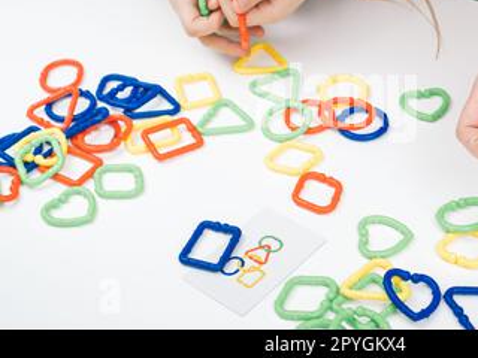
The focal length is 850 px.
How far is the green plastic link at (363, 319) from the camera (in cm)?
69.6
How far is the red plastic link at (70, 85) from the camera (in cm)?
94.4
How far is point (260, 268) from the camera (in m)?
0.745
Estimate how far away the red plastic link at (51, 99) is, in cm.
89.8
